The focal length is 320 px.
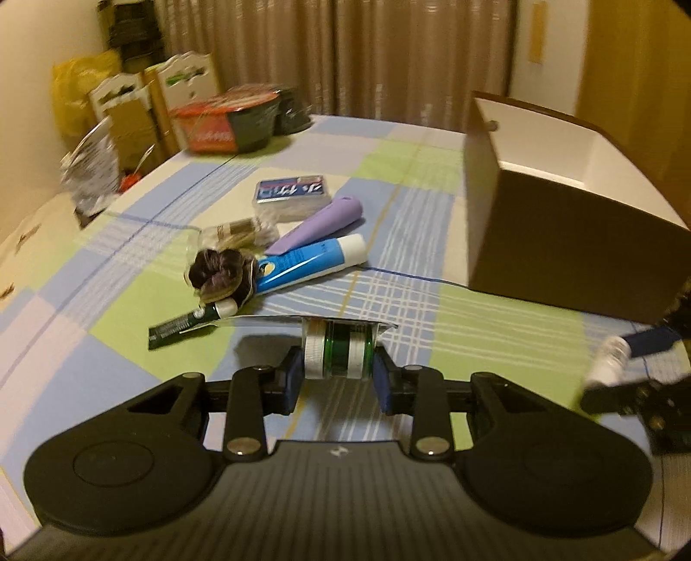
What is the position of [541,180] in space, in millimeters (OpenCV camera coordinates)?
(141, -66, 185)

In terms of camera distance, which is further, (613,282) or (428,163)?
(428,163)

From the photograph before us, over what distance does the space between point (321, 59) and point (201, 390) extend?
5.147ft

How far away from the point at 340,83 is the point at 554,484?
63.42 inches

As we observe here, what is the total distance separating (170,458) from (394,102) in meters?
1.605

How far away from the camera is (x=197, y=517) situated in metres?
0.038

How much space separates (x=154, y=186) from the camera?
0.445m

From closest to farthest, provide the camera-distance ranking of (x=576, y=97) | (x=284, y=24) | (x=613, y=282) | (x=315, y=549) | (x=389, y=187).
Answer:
(x=315, y=549)
(x=613, y=282)
(x=389, y=187)
(x=576, y=97)
(x=284, y=24)

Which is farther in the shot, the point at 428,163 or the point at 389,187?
the point at 428,163

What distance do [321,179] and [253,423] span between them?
1.096 feet

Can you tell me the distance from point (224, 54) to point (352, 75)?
2.383 ft

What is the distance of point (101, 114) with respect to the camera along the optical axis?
3.134ft

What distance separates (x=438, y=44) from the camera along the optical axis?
3.593 feet

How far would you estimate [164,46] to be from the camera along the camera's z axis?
1.409 meters

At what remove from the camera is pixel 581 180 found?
1.452 feet

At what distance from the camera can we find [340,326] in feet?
0.493

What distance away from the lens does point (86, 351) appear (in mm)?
218

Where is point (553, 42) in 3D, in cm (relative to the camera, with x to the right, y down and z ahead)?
(58.0, -63.2, 54.6)

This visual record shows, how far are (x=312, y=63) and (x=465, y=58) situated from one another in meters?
0.718

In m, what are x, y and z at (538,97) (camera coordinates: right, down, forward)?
(0.610, -0.546, 0.735)

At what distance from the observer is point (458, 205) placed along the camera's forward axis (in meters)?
0.378

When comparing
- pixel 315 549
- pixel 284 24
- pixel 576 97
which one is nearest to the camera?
pixel 315 549

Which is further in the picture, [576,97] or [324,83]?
[324,83]
